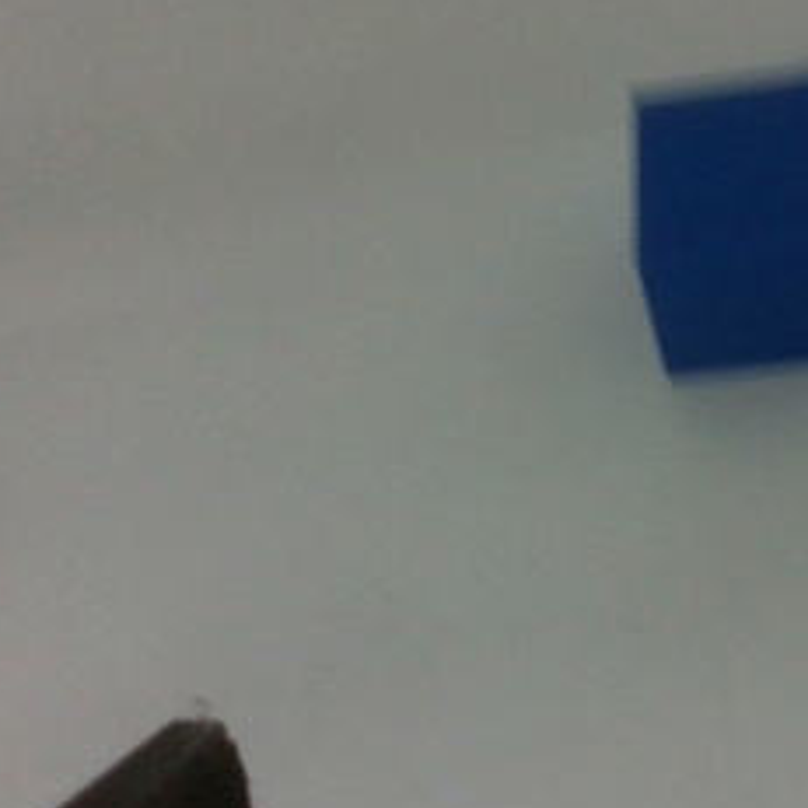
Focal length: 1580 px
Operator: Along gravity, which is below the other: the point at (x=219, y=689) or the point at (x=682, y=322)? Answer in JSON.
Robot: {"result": "point at (x=219, y=689)"}
